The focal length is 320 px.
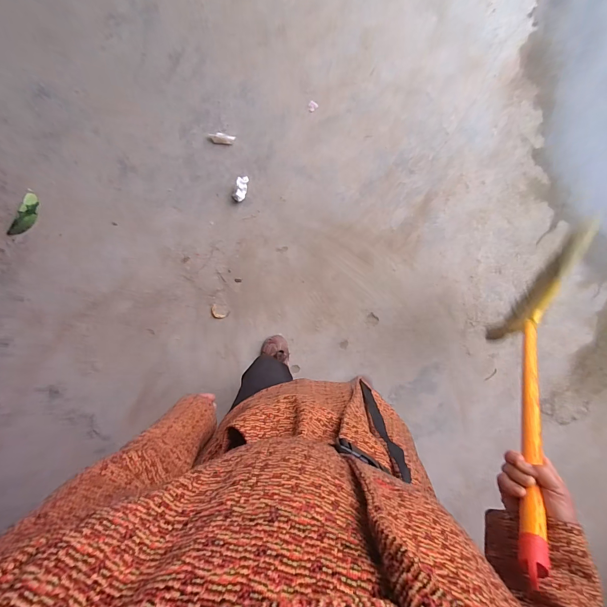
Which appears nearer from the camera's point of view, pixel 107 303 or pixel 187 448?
pixel 187 448

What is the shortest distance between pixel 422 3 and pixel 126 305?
1.48m

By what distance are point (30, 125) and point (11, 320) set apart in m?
0.66

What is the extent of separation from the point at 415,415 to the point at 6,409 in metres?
1.51

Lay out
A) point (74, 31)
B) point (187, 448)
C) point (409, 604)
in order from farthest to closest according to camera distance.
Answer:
point (74, 31), point (187, 448), point (409, 604)

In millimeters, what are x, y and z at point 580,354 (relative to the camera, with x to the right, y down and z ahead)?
(1060, 199, 1202)

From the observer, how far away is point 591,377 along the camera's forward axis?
4.007 ft

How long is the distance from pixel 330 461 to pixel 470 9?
1.59 meters

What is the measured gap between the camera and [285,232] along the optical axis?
3.900ft

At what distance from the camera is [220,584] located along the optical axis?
5.93 inches

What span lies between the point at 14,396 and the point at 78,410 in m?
0.20

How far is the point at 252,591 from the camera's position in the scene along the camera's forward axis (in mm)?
148

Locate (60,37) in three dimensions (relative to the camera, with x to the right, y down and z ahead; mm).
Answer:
(-806, -880, 1137)

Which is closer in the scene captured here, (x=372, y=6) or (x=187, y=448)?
(x=187, y=448)

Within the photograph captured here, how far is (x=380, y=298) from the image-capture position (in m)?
1.20

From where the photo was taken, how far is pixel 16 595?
0.14m

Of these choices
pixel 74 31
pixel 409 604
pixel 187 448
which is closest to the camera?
pixel 409 604

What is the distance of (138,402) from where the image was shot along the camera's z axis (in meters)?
1.18

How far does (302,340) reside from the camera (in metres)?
1.21

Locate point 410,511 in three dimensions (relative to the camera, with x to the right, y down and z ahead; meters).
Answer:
(0.078, 0.153, 0.229)

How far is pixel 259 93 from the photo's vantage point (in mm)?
1167

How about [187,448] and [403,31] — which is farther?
[403,31]

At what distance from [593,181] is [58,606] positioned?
1.77 metres
